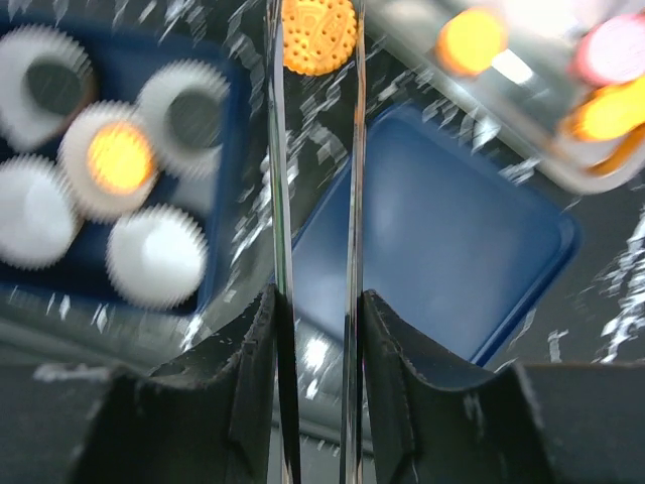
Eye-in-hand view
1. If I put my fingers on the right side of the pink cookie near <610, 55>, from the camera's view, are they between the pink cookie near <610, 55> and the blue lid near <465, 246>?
no
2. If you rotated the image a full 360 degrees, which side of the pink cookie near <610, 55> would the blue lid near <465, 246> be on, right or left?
left
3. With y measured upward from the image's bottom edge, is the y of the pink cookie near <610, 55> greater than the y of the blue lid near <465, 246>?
yes
